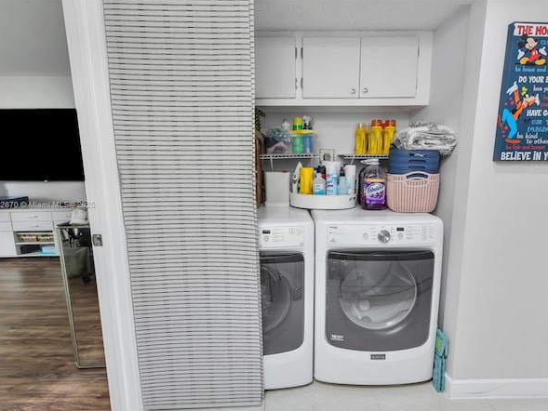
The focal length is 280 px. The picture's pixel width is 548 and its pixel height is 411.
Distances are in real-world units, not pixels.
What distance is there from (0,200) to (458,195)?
4753 mm

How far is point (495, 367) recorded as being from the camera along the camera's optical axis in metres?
1.47

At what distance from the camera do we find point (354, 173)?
168cm

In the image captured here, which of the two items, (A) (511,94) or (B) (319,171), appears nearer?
(A) (511,94)

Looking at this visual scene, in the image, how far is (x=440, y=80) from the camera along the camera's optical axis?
61.1 inches

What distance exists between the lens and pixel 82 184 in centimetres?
366

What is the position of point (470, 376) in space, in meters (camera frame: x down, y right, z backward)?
(0.89, 1.02, -1.48)

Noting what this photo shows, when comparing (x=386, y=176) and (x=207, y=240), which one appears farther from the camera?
(x=386, y=176)

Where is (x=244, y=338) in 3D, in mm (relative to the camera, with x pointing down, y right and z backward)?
(654, -146, -1387)

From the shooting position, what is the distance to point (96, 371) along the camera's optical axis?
1.75 metres

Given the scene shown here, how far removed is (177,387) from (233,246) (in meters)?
0.79

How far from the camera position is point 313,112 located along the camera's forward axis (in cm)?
195

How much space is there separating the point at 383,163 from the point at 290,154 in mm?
688

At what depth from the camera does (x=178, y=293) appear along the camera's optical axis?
1328mm

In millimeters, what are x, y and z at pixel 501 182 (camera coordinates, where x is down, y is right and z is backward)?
(-105, 1046, -1307)

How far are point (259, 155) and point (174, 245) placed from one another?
78 cm

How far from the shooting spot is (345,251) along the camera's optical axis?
55.9 inches

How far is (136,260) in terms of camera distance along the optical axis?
1.29 m

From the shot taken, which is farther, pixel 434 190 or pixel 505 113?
pixel 434 190

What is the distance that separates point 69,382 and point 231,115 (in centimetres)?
180

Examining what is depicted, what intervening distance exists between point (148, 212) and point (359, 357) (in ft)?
4.26
